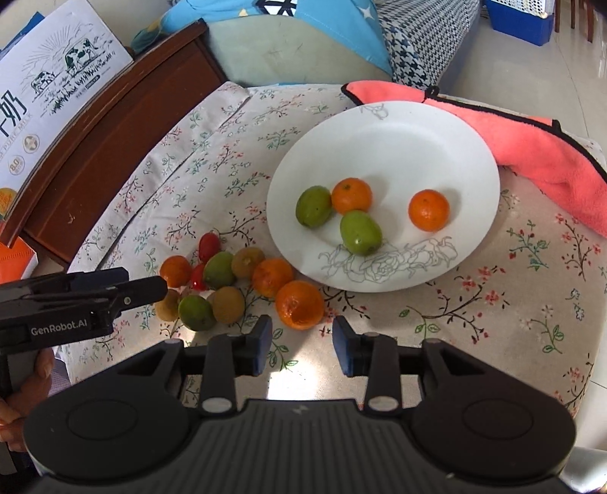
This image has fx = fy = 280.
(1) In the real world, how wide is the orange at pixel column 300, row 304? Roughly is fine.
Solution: 32 millimeters.
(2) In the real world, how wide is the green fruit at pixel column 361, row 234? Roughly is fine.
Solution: 34 millimeters.
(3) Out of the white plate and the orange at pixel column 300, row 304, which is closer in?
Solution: The orange.
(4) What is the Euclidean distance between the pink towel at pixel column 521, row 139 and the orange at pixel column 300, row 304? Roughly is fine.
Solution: 217 millimeters.
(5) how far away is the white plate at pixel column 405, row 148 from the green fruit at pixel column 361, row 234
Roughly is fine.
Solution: 110 millimeters.
